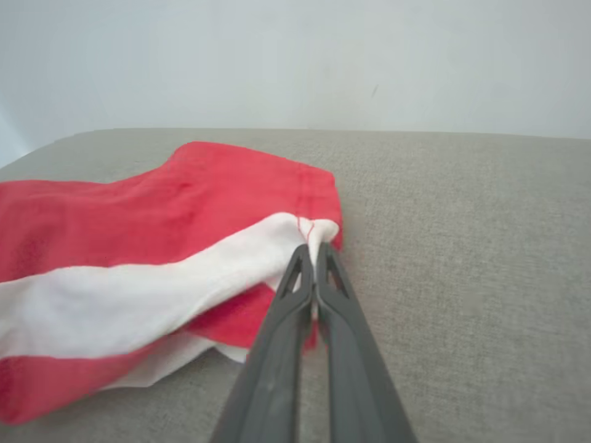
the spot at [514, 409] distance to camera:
107 millimeters
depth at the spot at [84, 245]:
152 millimeters
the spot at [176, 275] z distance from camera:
141 millimeters
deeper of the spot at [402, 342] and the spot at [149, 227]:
the spot at [149, 227]
